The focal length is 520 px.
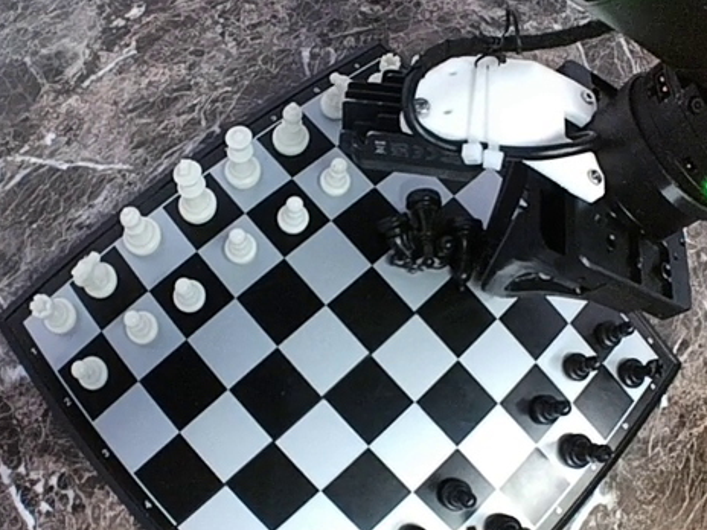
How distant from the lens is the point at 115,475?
0.219 meters

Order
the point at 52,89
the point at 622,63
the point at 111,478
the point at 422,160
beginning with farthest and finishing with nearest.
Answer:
the point at 622,63, the point at 52,89, the point at 111,478, the point at 422,160

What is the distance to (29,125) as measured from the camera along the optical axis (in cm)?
28.1

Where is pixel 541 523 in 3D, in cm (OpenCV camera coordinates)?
(9.7, 13.5, 23.8)

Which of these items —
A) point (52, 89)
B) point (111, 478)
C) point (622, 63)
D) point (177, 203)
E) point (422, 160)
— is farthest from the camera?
point (622, 63)

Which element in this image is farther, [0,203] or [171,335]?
[0,203]

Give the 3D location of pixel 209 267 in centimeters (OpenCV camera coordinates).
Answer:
(-7.2, 0.1, 25.4)

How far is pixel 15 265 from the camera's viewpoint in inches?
10.08

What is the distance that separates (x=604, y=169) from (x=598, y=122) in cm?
1.8

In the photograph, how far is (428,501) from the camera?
0.235 m

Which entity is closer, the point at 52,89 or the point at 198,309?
the point at 198,309

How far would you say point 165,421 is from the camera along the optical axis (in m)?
0.230

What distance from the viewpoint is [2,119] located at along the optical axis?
28.0cm

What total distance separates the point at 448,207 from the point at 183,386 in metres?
0.167

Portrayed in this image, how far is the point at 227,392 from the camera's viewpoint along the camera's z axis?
238 millimetres

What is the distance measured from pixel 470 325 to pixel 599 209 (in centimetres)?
11.0

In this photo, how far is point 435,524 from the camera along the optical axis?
0.232 metres

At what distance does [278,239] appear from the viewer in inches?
10.37

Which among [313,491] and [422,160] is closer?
[422,160]

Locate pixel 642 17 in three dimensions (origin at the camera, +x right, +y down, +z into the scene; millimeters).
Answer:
(66, -58, 99)

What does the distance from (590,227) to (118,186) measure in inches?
9.64

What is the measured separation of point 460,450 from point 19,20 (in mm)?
409

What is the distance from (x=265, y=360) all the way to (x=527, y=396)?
0.136 meters
